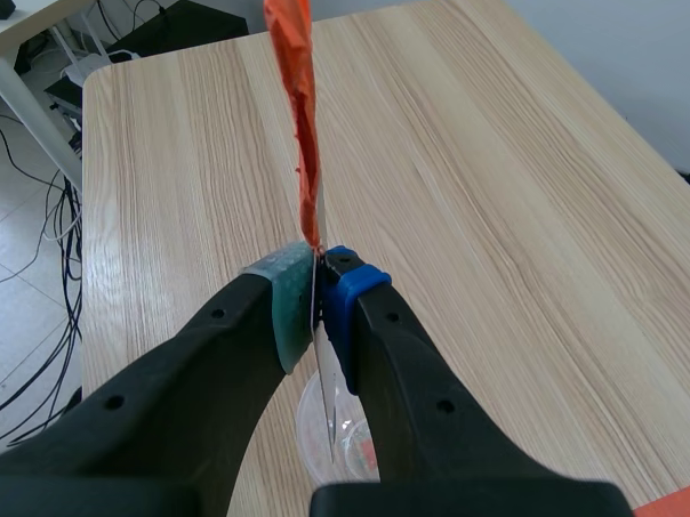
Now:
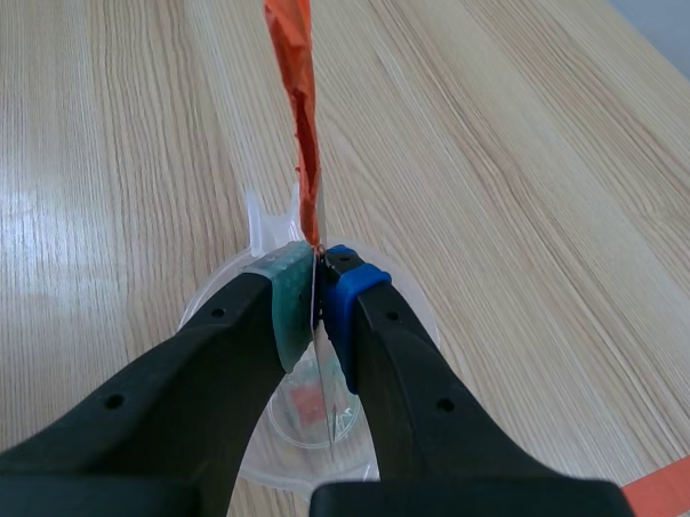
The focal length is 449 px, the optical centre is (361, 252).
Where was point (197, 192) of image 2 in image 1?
hidden
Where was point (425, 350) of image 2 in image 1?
on the gripper
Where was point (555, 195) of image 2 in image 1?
[560, 283]
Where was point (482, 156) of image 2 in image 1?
[501, 252]
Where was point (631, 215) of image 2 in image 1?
[622, 298]
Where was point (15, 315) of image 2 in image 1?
hidden
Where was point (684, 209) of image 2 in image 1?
[669, 291]
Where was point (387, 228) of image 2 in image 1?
[427, 316]
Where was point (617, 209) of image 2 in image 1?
[611, 293]
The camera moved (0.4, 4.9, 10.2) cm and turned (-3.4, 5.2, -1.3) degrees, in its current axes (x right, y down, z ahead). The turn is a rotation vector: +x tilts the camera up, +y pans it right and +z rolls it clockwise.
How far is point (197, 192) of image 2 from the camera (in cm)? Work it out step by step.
Match in image 1: hidden, so can't triangulate
Depth ≈ 29.9 cm
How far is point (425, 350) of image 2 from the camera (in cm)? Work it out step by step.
Match in image 1: it moves with the camera, so can't triangulate
Depth ≈ 7.8 cm
